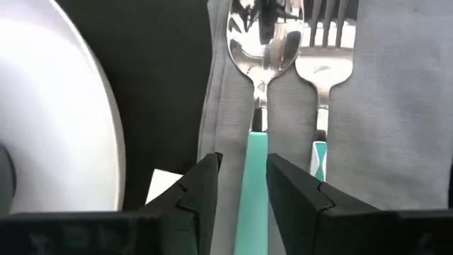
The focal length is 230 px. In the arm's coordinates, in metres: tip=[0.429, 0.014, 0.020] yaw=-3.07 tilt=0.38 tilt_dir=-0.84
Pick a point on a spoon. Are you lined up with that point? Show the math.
Spoon: at (260, 84)
Where the gripper would land: (251, 158)
Offset right in the picture: about 0.004 m
Offset up in the picture: about 0.041 m
Picture right, in the arm's axes = (cos(yaw), sin(yaw)) = (cos(-3.07), sin(-3.07)) = (-0.997, -0.072)
Picture up, in the arm's axes = (-sin(yaw), cos(yaw)) = (0.072, -0.997)
Move = offset right * picture right + offset up * picture up = 0.004 * (-0.997, -0.072) + 0.041 * (0.072, -0.997) = (-0.001, -0.041) m
Goal = tip + move = (0.429, 0.014) + (-0.001, -0.041) = (0.428, -0.027) m
Length of the move = sqrt((-0.001)^2 + (-0.041)^2) = 0.041 m
Lined up (within 0.02 m)? 0.041 >= 0.02, so no
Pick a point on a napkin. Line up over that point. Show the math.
Napkin: at (396, 106)
Where the gripper would land: (251, 158)
Offset right in the picture: about 0.072 m
Offset up in the picture: about 0.029 m
Picture right, in the arm's axes = (cos(yaw), sin(yaw)) = (cos(-3.07), sin(-3.07)) = (-0.997, -0.072)
Picture up, in the arm's axes = (-sin(yaw), cos(yaw)) = (0.072, -0.997)
Move = offset right * picture right + offset up * picture up = 0.072 * (-0.997, -0.072) + 0.029 * (0.072, -0.997) = (-0.070, -0.034) m
Goal = tip + move = (0.429, 0.014) + (-0.070, -0.034) = (0.359, -0.020) m
Length of the move = sqrt((-0.070)^2 + (-0.034)^2) = 0.078 m
Lined up already (within 0.02 m)? 0.078 >= 0.02, so no
